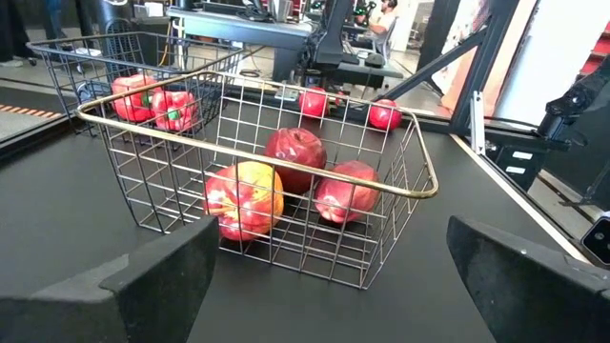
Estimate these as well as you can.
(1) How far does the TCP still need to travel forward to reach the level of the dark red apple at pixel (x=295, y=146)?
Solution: 23.5 centimeters.
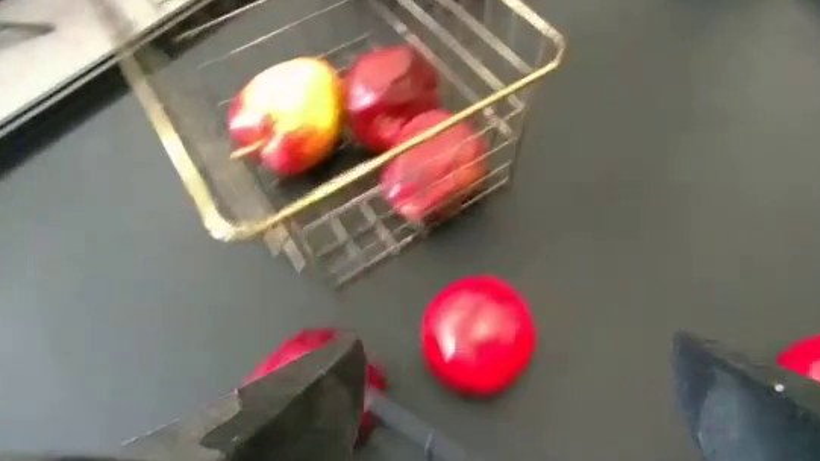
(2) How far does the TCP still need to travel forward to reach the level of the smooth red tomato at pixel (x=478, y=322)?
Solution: 15.0 centimeters.
